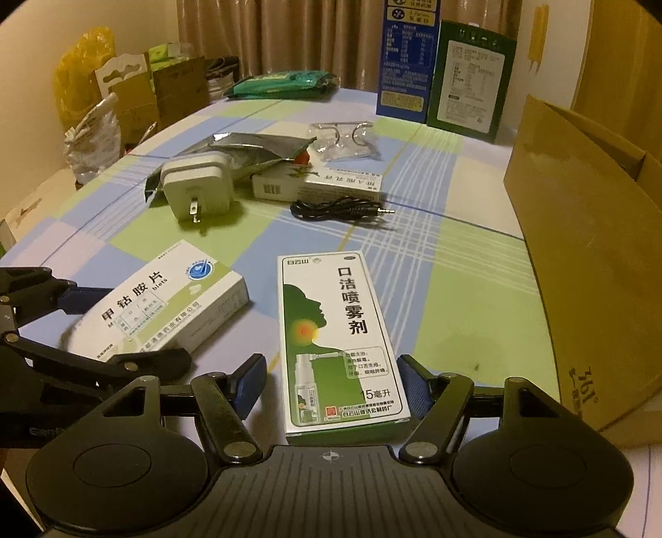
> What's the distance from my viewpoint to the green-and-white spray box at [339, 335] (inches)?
6.0
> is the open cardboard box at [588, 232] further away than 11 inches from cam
nope
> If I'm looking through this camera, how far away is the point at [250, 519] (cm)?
3.9
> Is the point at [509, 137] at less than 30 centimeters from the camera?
nope
